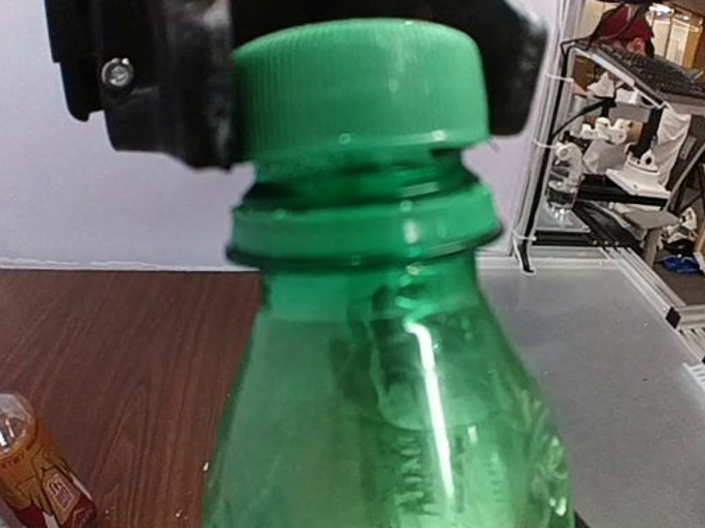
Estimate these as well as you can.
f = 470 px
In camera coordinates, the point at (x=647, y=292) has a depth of 728 mm.
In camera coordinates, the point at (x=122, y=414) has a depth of 473 mm.
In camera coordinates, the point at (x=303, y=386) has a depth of 54 mm.
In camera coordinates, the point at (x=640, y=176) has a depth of 1149 mm.
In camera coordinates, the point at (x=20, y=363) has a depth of 517 mm.
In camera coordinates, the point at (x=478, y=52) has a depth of 53 mm.
